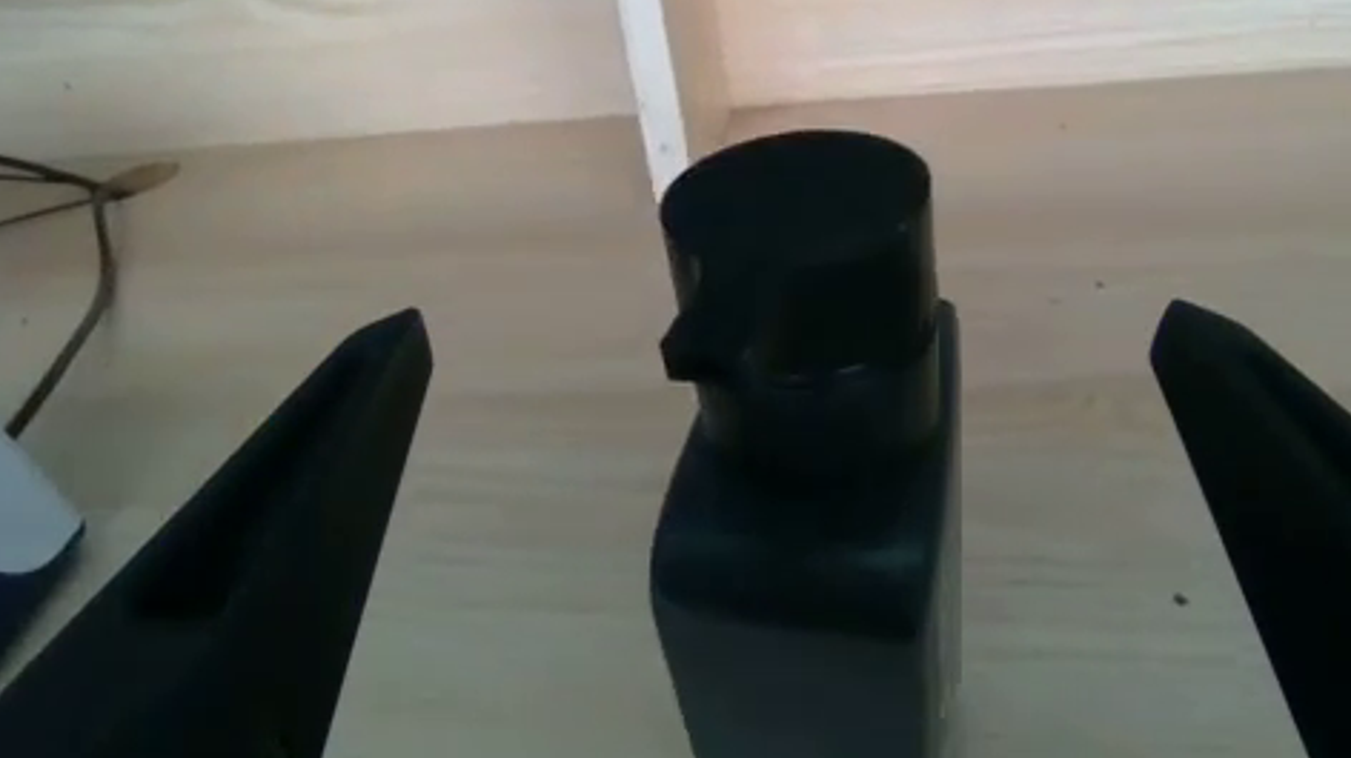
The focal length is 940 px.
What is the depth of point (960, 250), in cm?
33.8
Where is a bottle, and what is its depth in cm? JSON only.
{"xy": [802, 547], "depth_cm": 11.4}
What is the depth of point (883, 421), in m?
0.114
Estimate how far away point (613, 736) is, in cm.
21.6
